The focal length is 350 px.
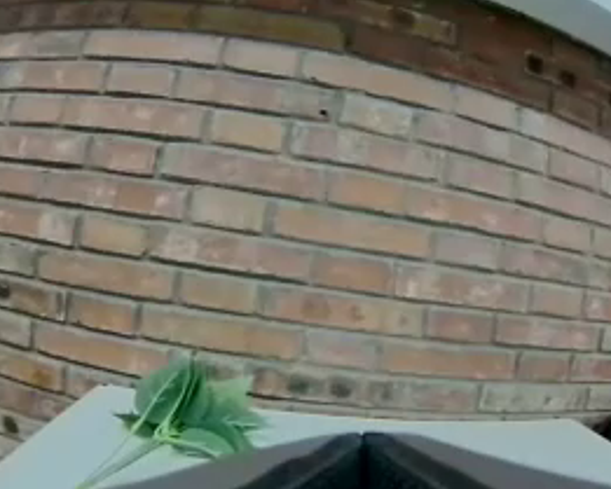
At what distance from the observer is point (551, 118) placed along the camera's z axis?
0.492m

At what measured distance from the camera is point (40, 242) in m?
0.490

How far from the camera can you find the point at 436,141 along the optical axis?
492 millimetres

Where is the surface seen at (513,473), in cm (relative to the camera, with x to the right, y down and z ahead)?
(5.0, 5.8, 6.8)

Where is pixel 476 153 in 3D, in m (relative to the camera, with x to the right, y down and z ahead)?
(0.257, -0.143, 0.491)

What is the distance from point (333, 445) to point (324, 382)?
0.415m

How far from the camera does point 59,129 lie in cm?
49.1

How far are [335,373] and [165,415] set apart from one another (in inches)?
9.70

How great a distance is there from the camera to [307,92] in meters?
0.492

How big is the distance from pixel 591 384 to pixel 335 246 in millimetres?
534

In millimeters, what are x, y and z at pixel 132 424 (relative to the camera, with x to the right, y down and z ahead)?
(-199, 198, 356)

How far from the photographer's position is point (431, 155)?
491 millimetres

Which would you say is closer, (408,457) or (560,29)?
(408,457)

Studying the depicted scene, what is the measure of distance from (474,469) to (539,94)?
0.627m

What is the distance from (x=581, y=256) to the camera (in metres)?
0.490

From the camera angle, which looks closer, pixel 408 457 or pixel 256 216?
pixel 408 457

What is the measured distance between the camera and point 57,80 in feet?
1.614

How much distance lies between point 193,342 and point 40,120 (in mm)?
422

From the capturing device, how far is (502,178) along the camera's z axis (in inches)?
19.33

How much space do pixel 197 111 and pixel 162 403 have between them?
38.3 centimetres
